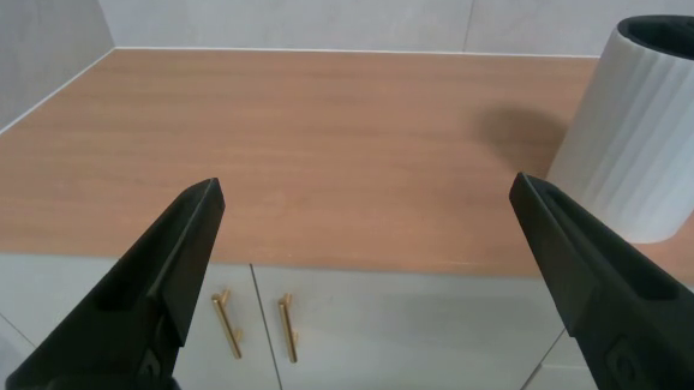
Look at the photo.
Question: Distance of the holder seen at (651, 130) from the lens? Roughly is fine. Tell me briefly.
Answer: Around 37 cm.

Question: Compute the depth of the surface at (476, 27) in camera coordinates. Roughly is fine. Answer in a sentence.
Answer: The depth is 83 cm.

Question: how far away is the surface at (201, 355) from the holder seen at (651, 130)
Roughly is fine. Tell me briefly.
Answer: Estimated: 66 cm.

